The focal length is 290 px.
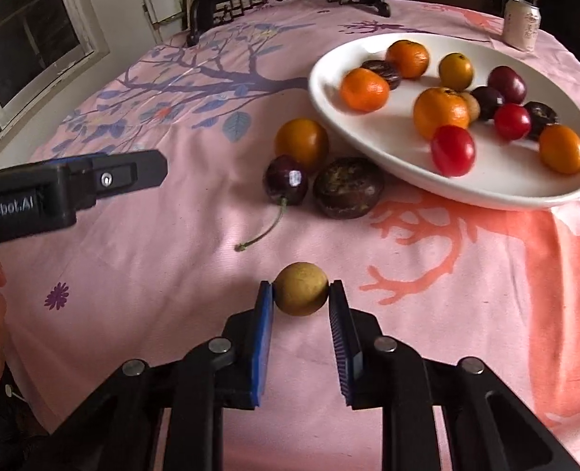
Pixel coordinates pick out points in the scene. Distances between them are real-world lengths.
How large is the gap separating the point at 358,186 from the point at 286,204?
0.045 meters

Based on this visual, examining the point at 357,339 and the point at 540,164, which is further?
the point at 540,164

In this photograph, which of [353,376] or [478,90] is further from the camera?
[478,90]

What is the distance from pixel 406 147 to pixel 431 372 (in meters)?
0.154

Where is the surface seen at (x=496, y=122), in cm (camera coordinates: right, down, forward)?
(15.6, -8.3, 16.7)

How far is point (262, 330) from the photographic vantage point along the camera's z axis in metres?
0.091

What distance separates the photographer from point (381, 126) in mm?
198

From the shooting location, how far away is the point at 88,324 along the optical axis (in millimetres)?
149

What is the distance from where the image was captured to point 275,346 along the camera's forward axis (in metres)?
0.132

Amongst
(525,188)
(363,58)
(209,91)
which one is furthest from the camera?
(209,91)

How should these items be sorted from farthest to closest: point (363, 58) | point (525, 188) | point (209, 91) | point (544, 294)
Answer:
point (209, 91), point (363, 58), point (525, 188), point (544, 294)

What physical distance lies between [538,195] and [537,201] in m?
0.049

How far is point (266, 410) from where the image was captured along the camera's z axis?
114 millimetres

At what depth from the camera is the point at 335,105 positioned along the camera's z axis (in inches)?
8.11

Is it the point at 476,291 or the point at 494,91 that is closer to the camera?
the point at 476,291

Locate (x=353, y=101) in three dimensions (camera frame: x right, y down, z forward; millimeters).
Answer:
(47, -100, 198)

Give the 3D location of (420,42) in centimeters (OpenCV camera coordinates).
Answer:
(14.3, -21.1, 24.4)

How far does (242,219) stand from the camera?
0.178m

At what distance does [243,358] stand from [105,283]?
0.140m

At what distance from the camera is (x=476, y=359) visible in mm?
67

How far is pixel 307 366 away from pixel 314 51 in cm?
33.1

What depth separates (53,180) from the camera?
6.4 cm

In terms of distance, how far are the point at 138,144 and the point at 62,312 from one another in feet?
0.576
